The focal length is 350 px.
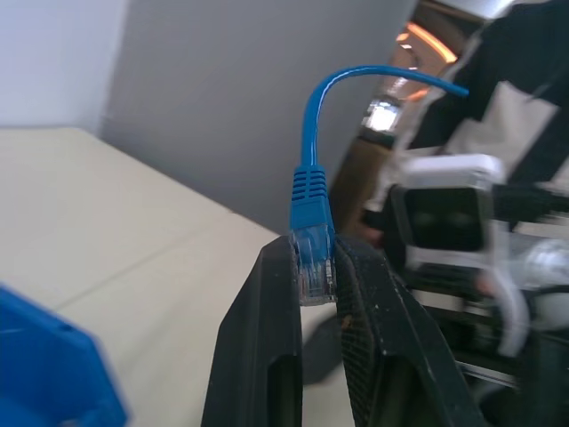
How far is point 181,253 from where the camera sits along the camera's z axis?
47.2 cm

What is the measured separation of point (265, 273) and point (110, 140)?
84.2 cm

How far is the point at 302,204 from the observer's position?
0.346 feet

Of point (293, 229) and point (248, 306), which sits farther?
point (293, 229)

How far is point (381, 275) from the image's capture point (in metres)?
0.073

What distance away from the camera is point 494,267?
0.524 feet

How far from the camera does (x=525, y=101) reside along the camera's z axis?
60.3 cm

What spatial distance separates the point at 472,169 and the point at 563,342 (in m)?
0.076

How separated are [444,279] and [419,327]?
0.122m

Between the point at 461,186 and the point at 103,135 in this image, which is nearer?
the point at 461,186

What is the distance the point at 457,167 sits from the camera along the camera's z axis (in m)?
0.156

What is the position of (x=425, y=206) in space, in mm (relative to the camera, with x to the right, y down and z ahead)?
(67, -4, 165)

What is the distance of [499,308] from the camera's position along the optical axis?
15.7 centimetres

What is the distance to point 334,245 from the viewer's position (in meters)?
0.093

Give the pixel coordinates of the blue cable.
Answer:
(311, 200)

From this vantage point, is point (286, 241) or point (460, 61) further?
point (460, 61)

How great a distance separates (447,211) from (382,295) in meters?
0.111

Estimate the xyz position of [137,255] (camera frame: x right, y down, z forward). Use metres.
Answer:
(-0.180, 0.050, 0.428)
